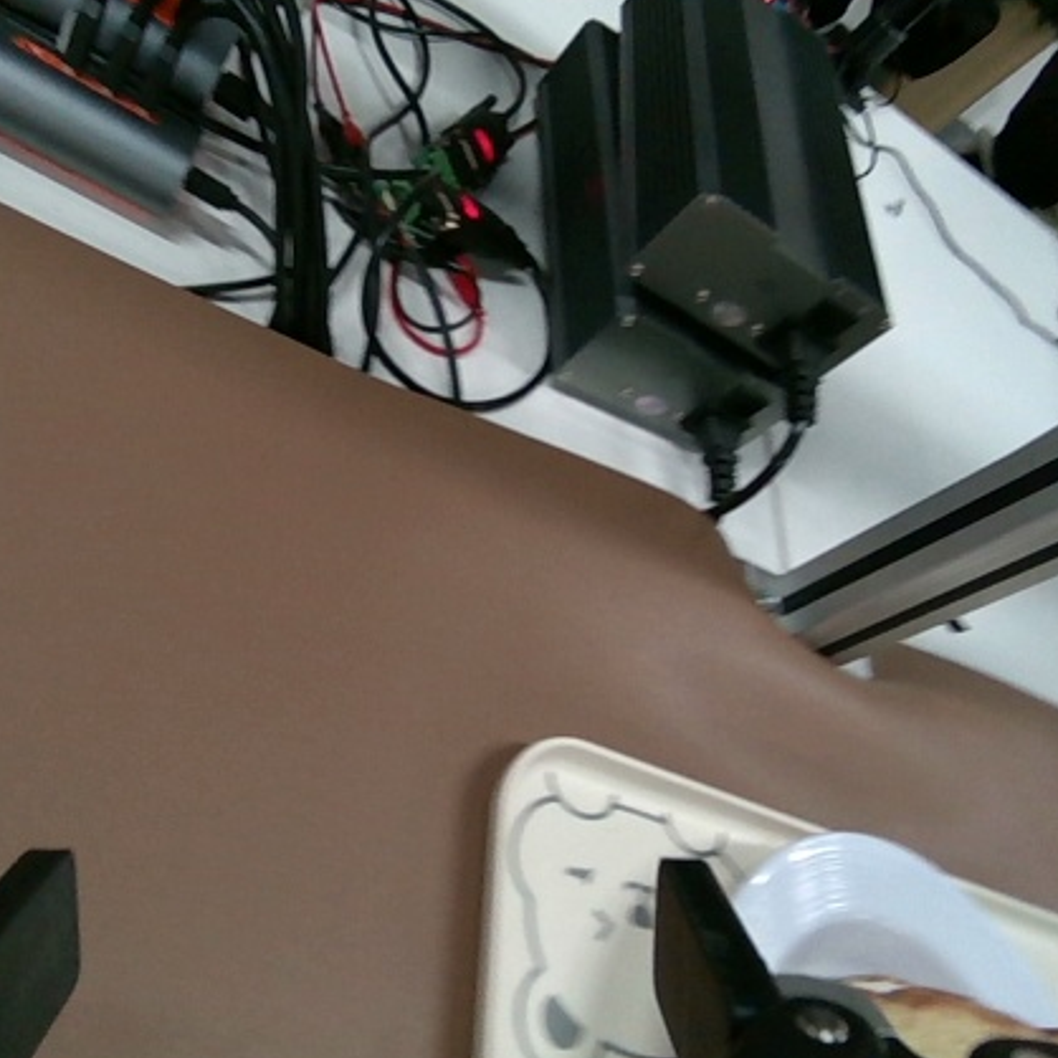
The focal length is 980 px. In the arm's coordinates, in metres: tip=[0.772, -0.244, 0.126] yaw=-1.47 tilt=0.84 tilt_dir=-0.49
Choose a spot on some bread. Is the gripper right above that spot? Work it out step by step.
Bread: pixel (937, 1023)
Going straight down, the gripper lands at: (140, 1009)
Error right in the picture ≈ 0.238 m
Error up in the picture ≈ -0.001 m
Picture right, in the arm's axes = (cos(yaw), sin(yaw)) = (cos(-1.47), sin(-1.47)) = (0.101, -0.995)
Picture up, in the arm's axes = (-sin(yaw), cos(yaw)) = (0.995, 0.101)
Move = error right · picture right + error up · picture up = 0.238 · (0.101, -0.995) + (-0.001) · (0.995, 0.101) = (0.023, -0.237) m
Goal = tip + move = (0.772, -0.244) + (0.023, -0.237) = (0.795, -0.481) m
Length of the move = √(0.023² + (-0.237)²) = 0.238 m
Lined up (within 0.02 m)? 0.238 ≥ 0.02, so no
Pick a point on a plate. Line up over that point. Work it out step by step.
Plate: pixel (841, 907)
Going straight down, the gripper lands at: (140, 1009)
Error right in the picture ≈ 0.258 m
Error up in the picture ≈ 0.045 m
Picture right, in the arm's axes = (cos(yaw), sin(yaw)) = (cos(-1.47), sin(-1.47)) = (0.101, -0.995)
Picture up, in the arm's axes = (-sin(yaw), cos(yaw)) = (0.995, 0.101)
Move = error right · picture right + error up · picture up = 0.258 · (0.101, -0.995) + 0.045 · (0.995, 0.101) = (0.071, -0.252) m
Goal = tip + move = (0.772, -0.244) + (0.071, -0.252) = (0.843, -0.496) m
Length of the move = √(0.071² + (-0.252)²) = 0.262 m
Lined up already (within 0.02 m)? 0.262 ≥ 0.02, so no
